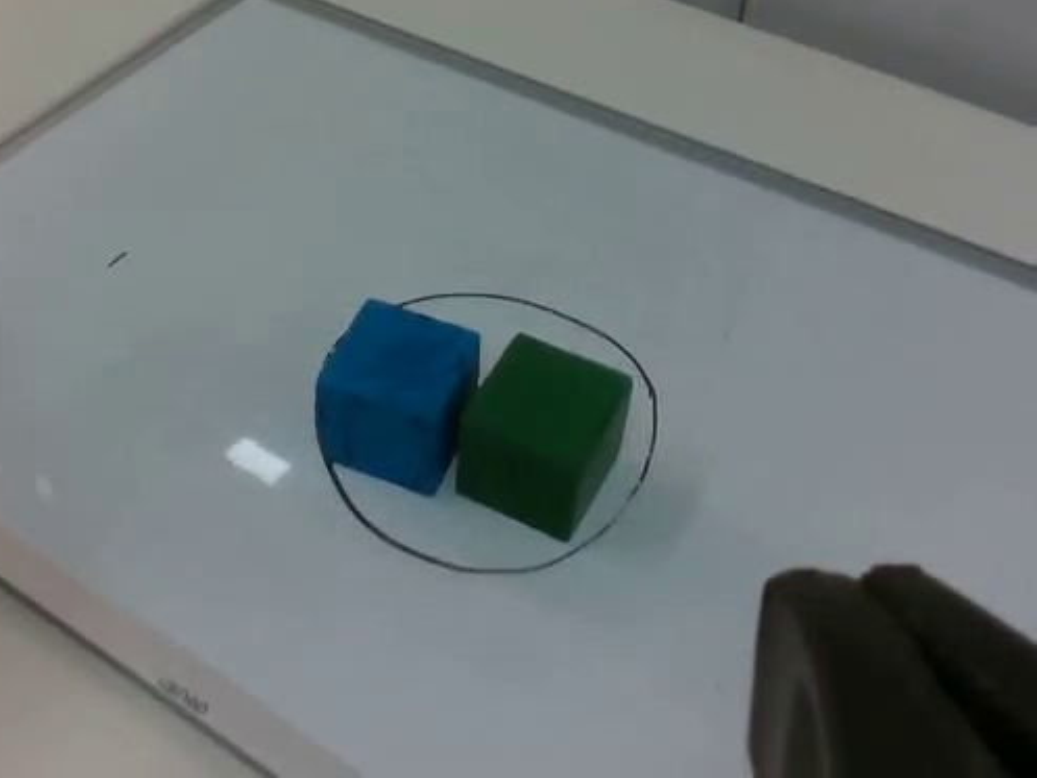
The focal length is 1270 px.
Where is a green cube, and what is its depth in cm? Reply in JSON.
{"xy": [543, 422], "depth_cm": 46.5}
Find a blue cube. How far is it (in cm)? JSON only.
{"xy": [395, 386], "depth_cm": 48.0}
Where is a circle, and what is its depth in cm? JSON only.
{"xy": [372, 501], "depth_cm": 50.6}
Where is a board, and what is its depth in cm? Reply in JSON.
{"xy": [61, 361], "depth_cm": 56.5}
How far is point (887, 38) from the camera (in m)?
0.742
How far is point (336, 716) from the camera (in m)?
0.442
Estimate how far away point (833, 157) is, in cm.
66.0
